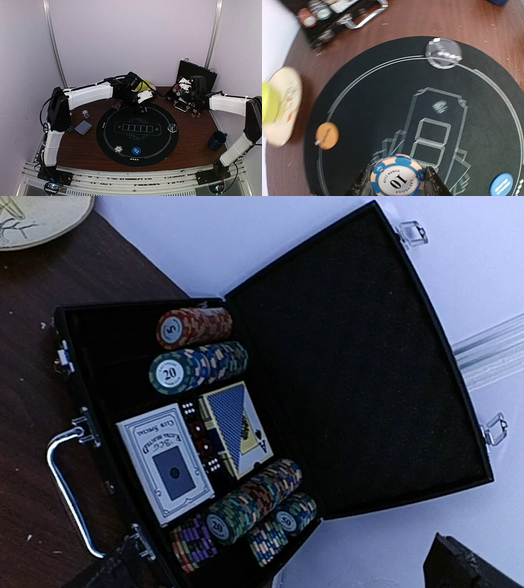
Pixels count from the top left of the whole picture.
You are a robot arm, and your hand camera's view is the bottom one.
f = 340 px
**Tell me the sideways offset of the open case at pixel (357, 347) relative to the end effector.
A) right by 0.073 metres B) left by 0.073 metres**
A

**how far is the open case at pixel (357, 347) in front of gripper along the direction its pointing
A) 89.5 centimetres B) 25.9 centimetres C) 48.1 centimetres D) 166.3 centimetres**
B

